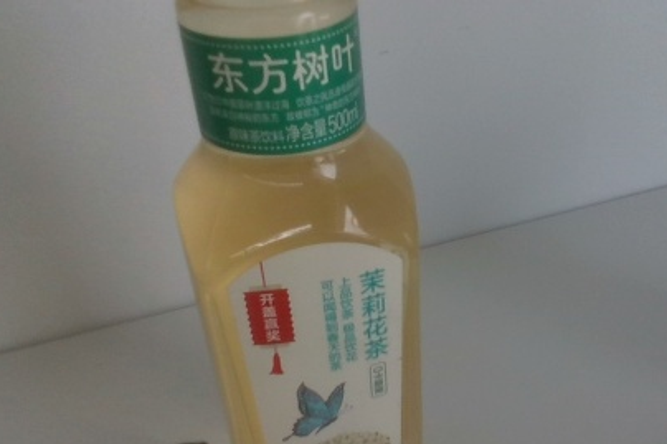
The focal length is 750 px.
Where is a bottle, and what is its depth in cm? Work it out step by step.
Position in the image: (296, 198)
Opposite edges: (196, 291), (416, 238)
Size in the image = √((416 − 196)² + (291 − 238)²) = 226 px
Actual size ≈ 5.7 cm
Depth = focal length × actual size ÷ size in the image = 750 × 5.7 ÷ 226 = 18.9 cm
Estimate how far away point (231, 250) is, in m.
0.176
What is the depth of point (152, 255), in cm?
34.6
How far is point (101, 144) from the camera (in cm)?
30.7
